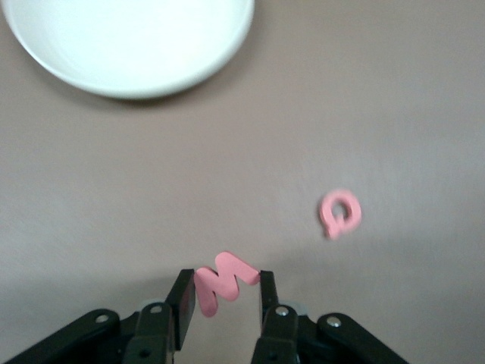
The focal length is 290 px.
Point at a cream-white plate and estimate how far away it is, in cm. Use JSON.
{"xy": [114, 48], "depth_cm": 24.6}
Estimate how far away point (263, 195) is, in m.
0.237
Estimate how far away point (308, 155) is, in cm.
24.7
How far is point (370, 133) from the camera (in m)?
0.255
